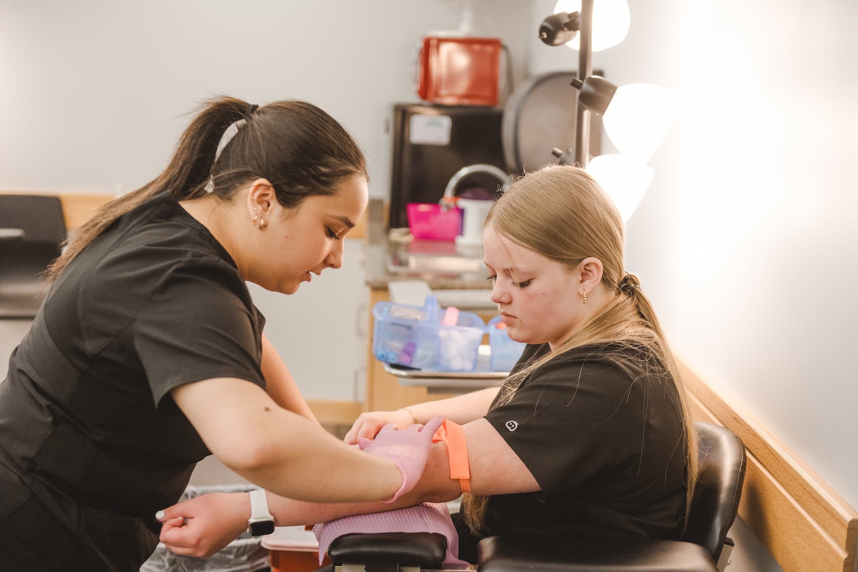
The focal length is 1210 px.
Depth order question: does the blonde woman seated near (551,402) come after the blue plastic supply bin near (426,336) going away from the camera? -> no
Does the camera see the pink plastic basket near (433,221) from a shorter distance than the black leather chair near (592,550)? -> no
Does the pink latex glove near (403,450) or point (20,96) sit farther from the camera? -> point (20,96)
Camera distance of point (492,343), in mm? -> about 2212 millimetres
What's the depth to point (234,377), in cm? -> about 131.7 centimetres
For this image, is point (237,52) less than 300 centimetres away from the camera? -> no
